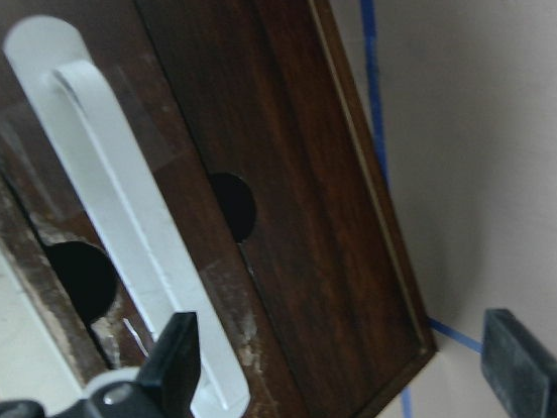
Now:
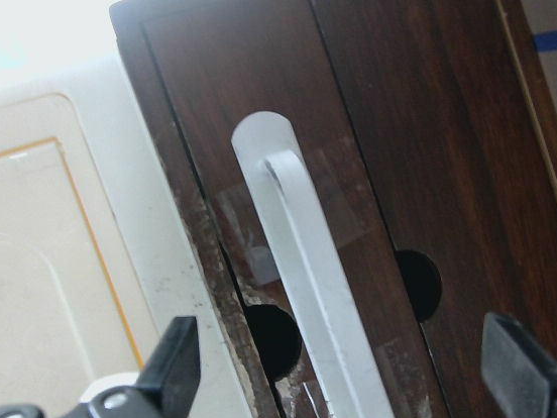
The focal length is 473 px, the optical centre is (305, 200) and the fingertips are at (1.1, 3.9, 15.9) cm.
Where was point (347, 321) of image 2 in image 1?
[168, 242]
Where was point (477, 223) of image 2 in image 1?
[283, 144]
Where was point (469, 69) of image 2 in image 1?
out of view
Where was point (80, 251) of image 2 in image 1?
out of view
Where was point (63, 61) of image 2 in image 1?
out of view
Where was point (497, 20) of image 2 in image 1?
out of view
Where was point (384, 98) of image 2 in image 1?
[184, 14]
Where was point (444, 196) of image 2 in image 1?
[251, 118]
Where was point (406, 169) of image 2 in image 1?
[212, 90]
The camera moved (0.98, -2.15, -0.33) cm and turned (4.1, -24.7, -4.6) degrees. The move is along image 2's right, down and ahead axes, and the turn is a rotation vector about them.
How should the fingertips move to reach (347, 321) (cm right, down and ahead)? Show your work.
Same point in image 1: (168, 242)
Lens distortion: small
With the camera's turn undone = (168, 242) rotated by (-4.1, 24.7, 4.6) degrees = (371, 272)
Disparity in y = 272 - 321 = -49 px
Pixels from centre = 272 - 200 = 72 px
Depth = (focal length · move down - pixels from centre · move ahead) / disparity = (473 · (-2.15) - 72 · (-0.33)) / (-49) = (-1016.95 - (-23.76)) / (-49) = -993.19 / (-49) = 20.3 cm
Right of the camera = (x - centre x) · depth / focal length = (347 - 305) · 20.3 / 473 = 1.8 cm
Down from the camera = (y - centre y) · depth / focal length = (321 - 200) · 20.3 / 473 = 5.2 cm
Offset = (right, down, depth) - fingertips = (1.8, 5.2, 20.3) - (1.1, 3.9, 15.9) = (0.7, 1.3, 4.4) cm
Between the fingers? no
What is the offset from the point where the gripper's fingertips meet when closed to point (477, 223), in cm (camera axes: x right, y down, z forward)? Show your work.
Same point in image 1: (283, 144)
Lens distortion: small
With the camera's turn undone = (283, 144) rotated by (-4.1, 24.7, 4.6) degrees = (499, 183)
Disparity in y = 183 - 223 = -40 px
Pixels from centre = 183 - 200 = -17 px
Depth = (focal length · move down - pixels from centre · move ahead) / disparity = (473 · (-2.15) - (-17) · (-0.33)) / (-40) = (-1016.95 - 5.61) / (-40) = -1022.56 / (-40) = 25.6 cm
Right of the camera = (x - centre x) · depth / focal length = (477 - 305) · 25.6 / 473 = 9.3 cm
Down from the camera = (y - centre y) · depth / focal length = (223 - 200) · 25.6 / 473 = 1.2 cm
Offset = (right, down, depth) - fingertips = (9.3, 1.2, 25.6) - (1.1, 3.9, 15.9) = (8.2, -2.7, 9.7) cm
Between the fingers? no
